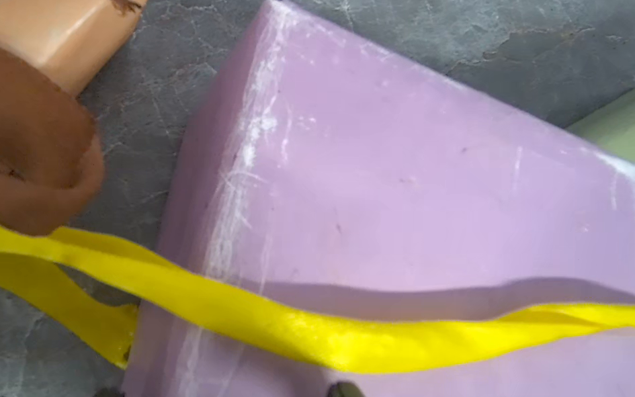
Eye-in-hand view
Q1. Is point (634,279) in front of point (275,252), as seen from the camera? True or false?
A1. False.

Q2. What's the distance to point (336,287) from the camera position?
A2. Seen from the camera, point (336,287) lies at a depth of 10.0 centimetres.

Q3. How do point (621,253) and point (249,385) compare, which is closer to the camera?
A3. Out of point (621,253) and point (249,385), closest to the camera is point (249,385).

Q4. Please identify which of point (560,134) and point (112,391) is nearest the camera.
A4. Out of point (560,134) and point (112,391), closest to the camera is point (112,391).

